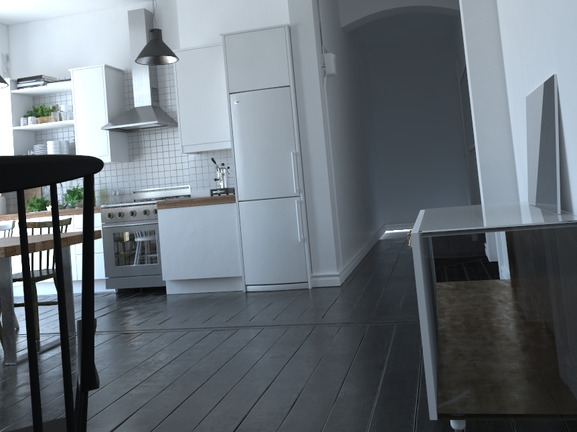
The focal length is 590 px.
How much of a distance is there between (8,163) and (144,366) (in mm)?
2799

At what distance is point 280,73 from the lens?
5202 millimetres

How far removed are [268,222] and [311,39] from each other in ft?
5.57

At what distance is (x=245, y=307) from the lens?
15.6 feet

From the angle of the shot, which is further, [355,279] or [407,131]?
[407,131]

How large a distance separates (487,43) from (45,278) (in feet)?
11.4

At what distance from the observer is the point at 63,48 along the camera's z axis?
6.66m

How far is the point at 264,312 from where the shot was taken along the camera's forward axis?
14.7 ft

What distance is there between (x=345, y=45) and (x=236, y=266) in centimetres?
331

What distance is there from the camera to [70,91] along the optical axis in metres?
6.66

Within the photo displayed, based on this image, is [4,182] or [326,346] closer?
[4,182]

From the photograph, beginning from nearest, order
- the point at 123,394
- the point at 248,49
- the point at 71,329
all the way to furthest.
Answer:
1. the point at 123,394
2. the point at 71,329
3. the point at 248,49

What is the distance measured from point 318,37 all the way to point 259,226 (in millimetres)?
1823

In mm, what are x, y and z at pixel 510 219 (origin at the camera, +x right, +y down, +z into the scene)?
(861, 11, 2290)

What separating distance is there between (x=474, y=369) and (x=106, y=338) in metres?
5.10

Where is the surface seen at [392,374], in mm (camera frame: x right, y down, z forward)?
(489, 736, 2867)

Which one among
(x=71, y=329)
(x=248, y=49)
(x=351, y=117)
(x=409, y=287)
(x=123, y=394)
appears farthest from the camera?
(x=351, y=117)

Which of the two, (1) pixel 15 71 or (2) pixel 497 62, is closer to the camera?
(2) pixel 497 62

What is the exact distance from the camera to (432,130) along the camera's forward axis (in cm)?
962

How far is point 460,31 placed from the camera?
22.5 ft

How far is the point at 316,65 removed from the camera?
204 inches

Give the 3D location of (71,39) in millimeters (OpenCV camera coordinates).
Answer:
(-2493, -2030, 6633)

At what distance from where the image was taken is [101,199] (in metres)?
6.67
